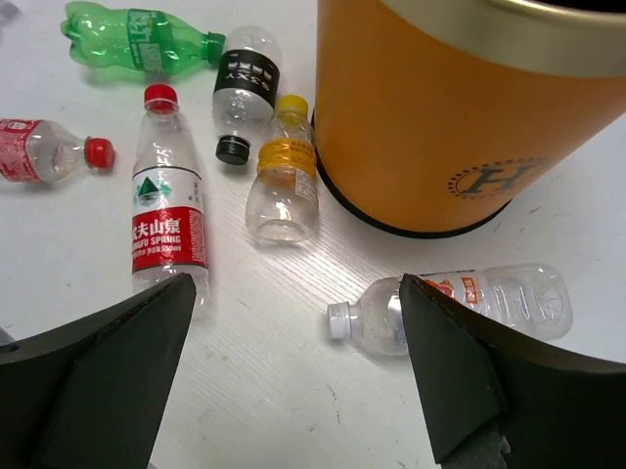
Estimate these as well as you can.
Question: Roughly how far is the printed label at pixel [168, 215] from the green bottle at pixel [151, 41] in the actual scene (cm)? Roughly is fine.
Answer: Around 20 centimetres, point to point.

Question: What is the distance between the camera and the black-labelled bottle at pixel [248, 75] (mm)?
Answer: 363 millimetres, roughly.

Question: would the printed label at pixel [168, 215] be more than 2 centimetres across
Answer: yes

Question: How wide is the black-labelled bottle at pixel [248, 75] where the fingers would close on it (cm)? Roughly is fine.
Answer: About 6 centimetres across.

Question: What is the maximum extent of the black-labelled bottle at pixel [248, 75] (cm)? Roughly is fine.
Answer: My estimate is 14 centimetres.

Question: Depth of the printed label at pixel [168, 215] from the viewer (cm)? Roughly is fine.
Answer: 33 centimetres.

